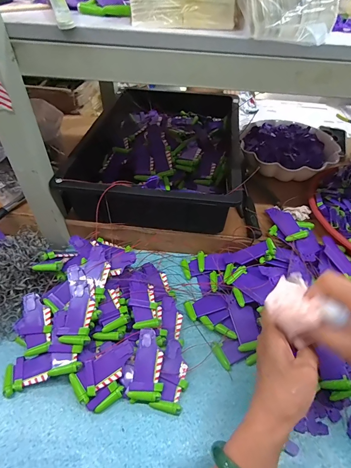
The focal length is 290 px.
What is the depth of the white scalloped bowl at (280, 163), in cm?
67.5
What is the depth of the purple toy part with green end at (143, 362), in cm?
40.2
